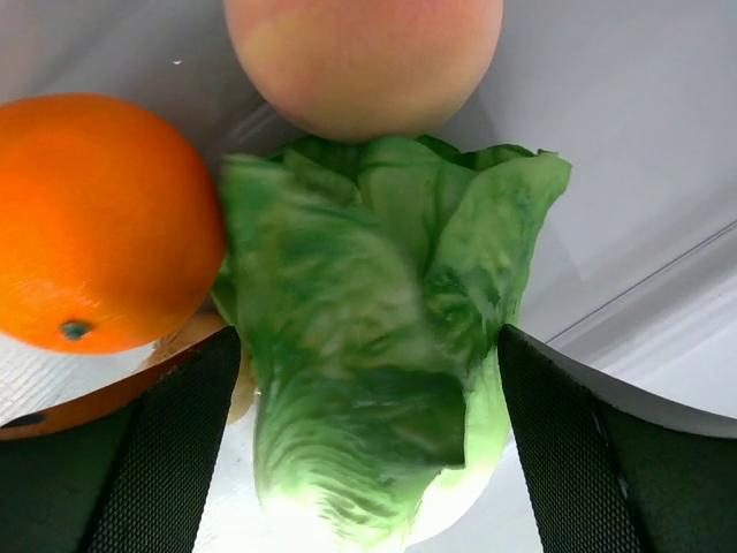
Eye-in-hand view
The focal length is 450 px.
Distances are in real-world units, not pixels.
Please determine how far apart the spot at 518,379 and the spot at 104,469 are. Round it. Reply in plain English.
Roughly 10 centimeters in a straight line.

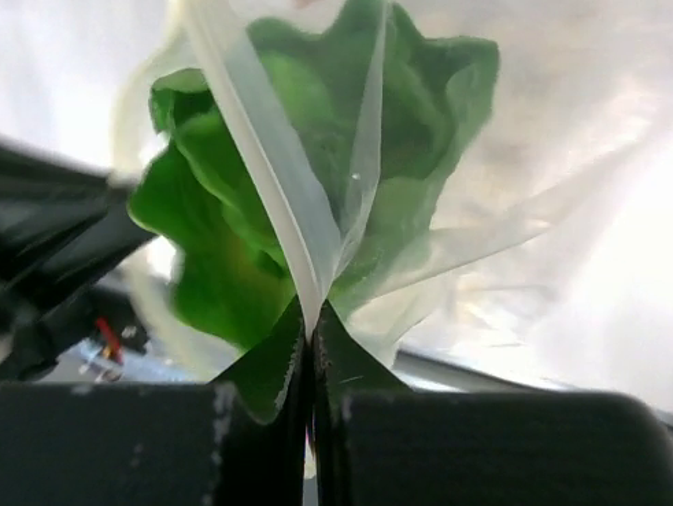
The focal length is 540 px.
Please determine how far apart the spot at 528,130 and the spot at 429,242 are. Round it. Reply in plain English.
Roughly 9 centimeters in a straight line.

